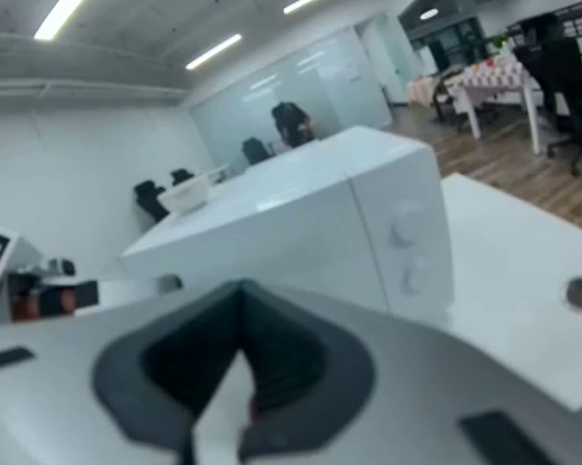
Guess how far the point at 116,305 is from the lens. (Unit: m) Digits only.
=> 0.144
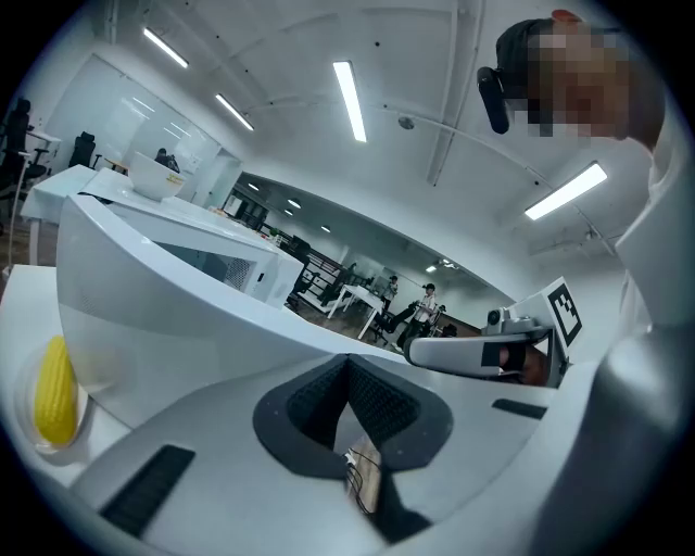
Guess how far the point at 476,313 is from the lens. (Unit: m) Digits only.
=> 4.190
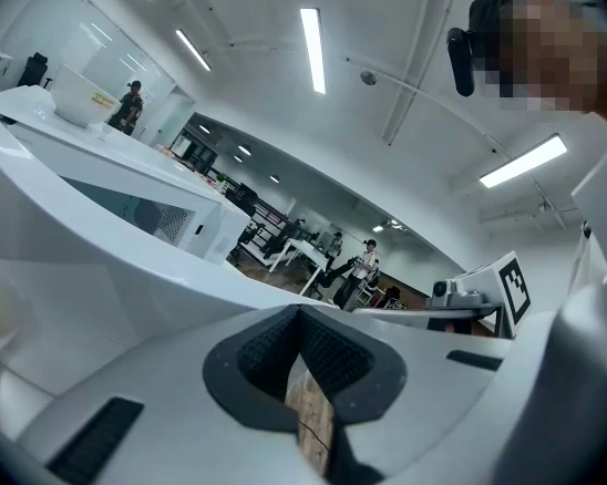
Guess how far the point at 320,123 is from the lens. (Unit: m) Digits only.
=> 2.907
